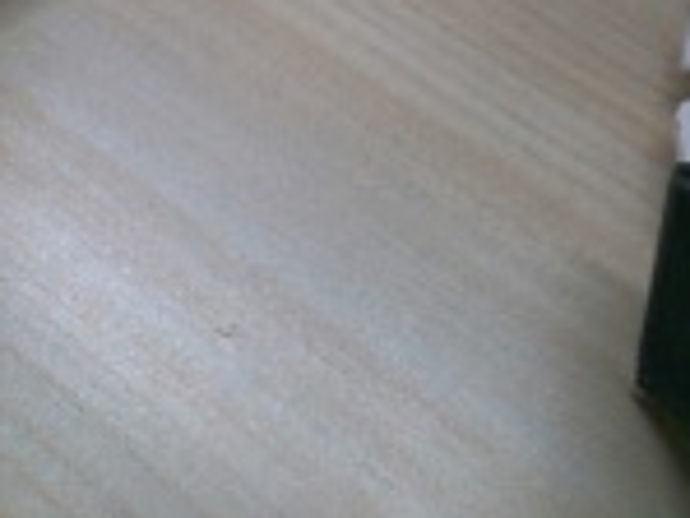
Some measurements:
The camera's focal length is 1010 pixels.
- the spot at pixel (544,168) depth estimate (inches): 4.6
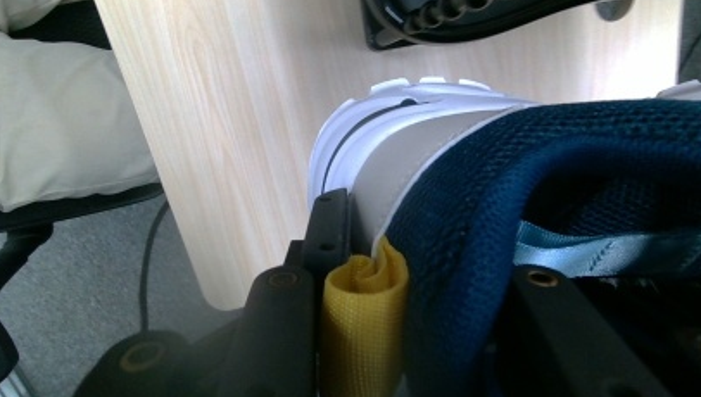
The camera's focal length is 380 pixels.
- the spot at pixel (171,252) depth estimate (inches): 41.6
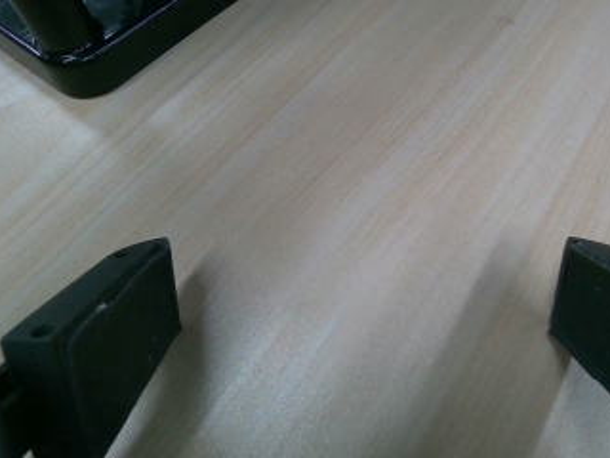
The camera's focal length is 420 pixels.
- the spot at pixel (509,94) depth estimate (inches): 5.2
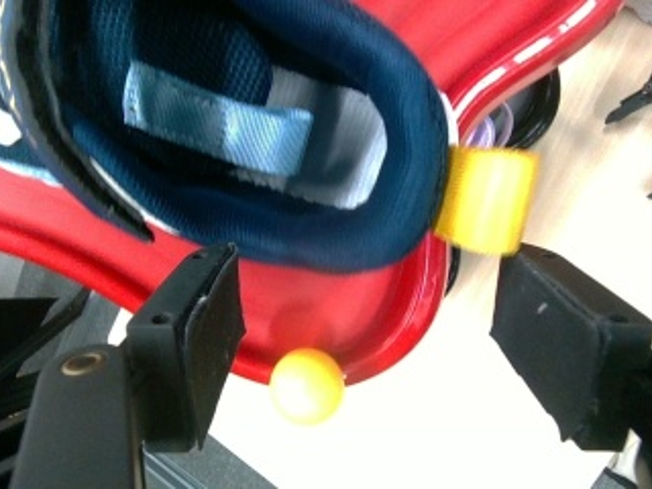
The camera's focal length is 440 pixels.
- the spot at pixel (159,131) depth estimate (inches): 5.1
